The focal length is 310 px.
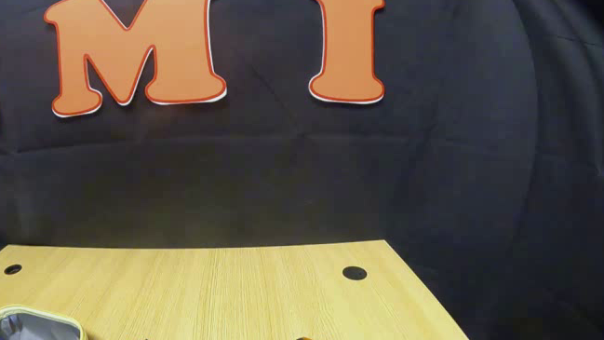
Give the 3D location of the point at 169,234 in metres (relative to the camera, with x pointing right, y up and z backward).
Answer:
(-0.302, -0.167, -0.627)

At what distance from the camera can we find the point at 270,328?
1.360 ft

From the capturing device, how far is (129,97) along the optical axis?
50.6 centimetres

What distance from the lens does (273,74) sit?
55.9 cm

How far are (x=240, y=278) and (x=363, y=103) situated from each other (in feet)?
1.57

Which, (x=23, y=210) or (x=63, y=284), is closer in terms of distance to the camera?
(x=63, y=284)

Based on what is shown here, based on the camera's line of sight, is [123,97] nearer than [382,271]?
Yes

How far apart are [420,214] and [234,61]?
0.59 meters

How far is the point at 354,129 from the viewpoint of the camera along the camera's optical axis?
2.060 ft

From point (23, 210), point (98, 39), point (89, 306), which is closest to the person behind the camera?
point (89, 306)

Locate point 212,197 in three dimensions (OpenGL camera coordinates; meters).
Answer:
(-0.190, -0.064, -0.616)

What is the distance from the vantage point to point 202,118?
0.56 meters

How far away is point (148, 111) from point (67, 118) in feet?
0.62

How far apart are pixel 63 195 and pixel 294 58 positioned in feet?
2.05

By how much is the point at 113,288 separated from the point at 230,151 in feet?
1.32

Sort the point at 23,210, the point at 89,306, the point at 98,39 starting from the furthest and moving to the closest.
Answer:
the point at 23,210 → the point at 98,39 → the point at 89,306

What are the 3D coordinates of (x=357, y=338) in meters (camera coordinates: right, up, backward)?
(0.108, -0.290, -0.403)

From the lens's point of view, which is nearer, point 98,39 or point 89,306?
point 89,306

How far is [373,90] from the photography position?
24.00 inches

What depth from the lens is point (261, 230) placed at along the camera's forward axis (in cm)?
66.7

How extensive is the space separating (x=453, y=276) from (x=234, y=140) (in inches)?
27.22

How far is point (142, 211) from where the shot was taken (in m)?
0.59

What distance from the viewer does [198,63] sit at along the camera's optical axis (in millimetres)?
519
